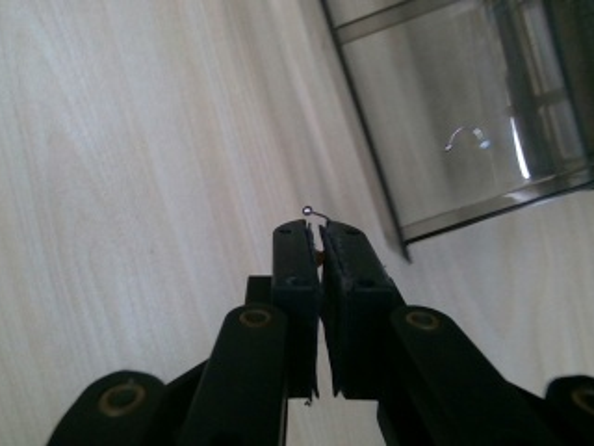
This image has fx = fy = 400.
If I'm looking through this camera, how far away is the small pin at (307, 210)?
(A) 4 inches
(B) 7 inches
B
If I'm looking through this camera, how far away is the pale wooden desk at (95, 186)?
(A) 3 inches
(B) 7 inches
B
If I'm looking through this camera, how far away is the surface at (537, 374)?
(A) 4 inches
(B) 8 inches
(C) 2 inches
B
